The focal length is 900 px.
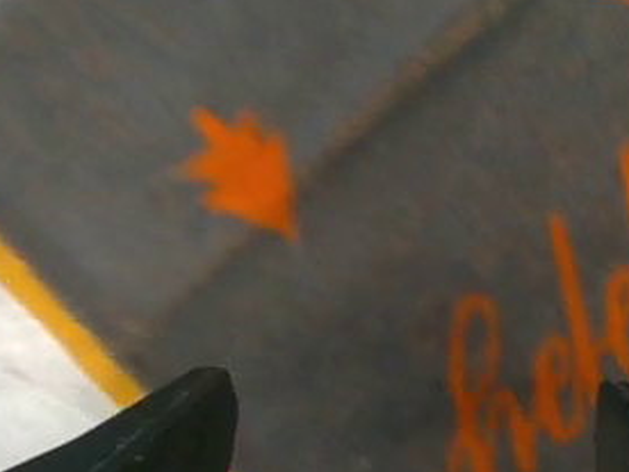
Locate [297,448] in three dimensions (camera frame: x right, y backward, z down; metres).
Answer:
(-0.004, -0.242, 0.057)

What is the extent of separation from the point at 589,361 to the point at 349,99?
0.322 ft

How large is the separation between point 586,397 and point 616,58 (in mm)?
96

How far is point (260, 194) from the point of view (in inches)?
9.71

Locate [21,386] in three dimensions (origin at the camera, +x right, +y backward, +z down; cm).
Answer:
(-7.6, -24.5, 4.0)

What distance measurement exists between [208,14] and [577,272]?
0.402ft

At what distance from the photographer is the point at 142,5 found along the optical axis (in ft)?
0.822

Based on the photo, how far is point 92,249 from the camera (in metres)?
0.247

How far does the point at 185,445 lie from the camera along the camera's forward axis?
128 mm

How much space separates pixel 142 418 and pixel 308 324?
0.125 meters

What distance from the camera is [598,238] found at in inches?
9.61

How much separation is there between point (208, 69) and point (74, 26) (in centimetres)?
3.6

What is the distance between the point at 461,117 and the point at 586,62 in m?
0.039

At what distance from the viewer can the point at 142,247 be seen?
0.246 meters

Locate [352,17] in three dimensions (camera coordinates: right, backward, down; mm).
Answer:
(11, -249, -59)

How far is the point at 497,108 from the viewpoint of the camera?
247 millimetres

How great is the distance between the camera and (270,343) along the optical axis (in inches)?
9.62

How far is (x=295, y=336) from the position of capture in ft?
0.801
